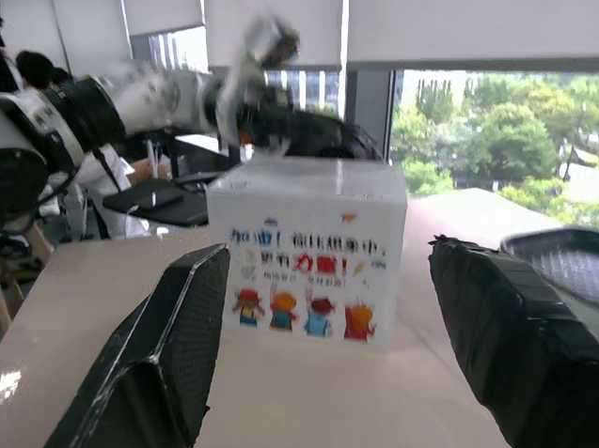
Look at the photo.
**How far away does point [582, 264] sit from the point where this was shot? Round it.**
42 cm.

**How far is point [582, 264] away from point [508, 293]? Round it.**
45 cm.

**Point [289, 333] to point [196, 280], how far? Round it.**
29 cm.

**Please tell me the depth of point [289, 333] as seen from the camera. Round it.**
35 cm.

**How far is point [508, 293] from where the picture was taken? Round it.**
7 cm.

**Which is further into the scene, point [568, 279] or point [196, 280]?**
Point [568, 279].

